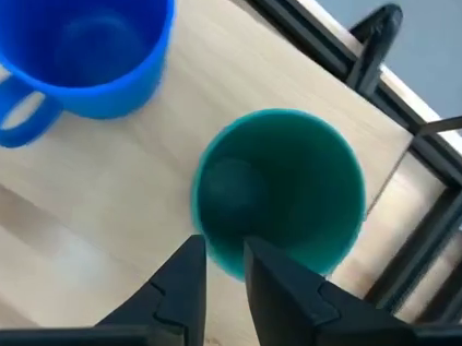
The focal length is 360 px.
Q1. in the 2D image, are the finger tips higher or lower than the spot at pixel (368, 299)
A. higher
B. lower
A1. A

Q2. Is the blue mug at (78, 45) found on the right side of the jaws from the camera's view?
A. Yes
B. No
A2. B

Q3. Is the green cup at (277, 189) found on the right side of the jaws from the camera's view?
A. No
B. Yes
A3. B

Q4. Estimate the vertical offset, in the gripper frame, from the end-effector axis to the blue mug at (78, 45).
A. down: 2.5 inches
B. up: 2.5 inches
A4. B

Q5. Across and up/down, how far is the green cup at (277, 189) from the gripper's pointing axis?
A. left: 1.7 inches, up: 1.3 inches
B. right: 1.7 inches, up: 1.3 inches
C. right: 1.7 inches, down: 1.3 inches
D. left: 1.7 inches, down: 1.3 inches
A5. C

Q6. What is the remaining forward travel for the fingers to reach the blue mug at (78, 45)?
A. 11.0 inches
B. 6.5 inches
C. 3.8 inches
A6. B

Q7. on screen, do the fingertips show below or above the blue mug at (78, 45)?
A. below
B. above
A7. A

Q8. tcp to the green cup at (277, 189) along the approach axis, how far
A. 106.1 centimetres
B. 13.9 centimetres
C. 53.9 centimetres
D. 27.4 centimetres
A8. B

